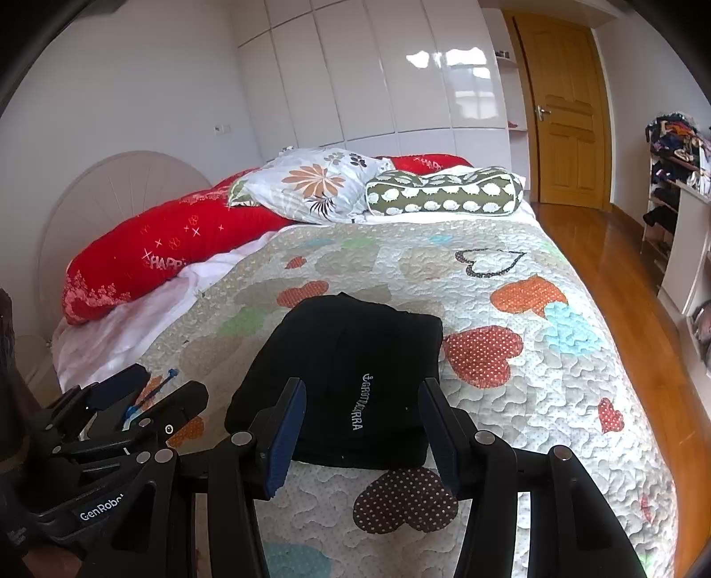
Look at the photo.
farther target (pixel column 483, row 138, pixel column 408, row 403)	pixel column 483, row 138
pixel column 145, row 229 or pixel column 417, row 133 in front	pixel column 145, row 229
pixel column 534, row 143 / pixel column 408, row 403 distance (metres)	2.825
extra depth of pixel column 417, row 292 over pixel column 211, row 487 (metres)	0.342
